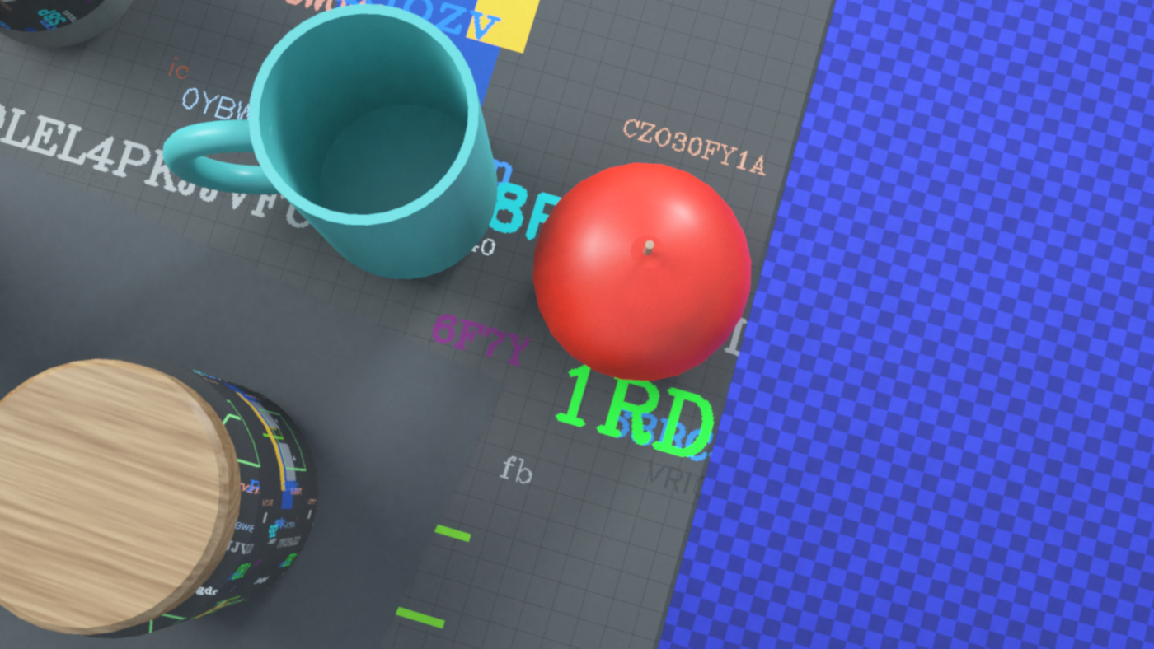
1. Determine whether the mug @ column 361, row 141 is positioned at a distance of less than 100 cm from the camera. True or false?
True
2. Determine whether pixel column 462, row 170 is positioned at a distance of less than 80 cm from the camera. True or false?
True
3. Determine whether pixel column 82, row 539 is positioned at a distance of less than 20 cm from the camera. True or false?
False
4. Determine whether the jar @ column 145, row 496 is positioned at a distance of less than 20 cm from the camera. True or false?
False
5. Determine whether pixel column 378, row 28 is positioned at a distance of less than 17 cm from the camera. True or false?
False
6. Determine whether pixel column 80, row 641 is positioned at a distance of less than 28 cm from the camera. True or false?
False
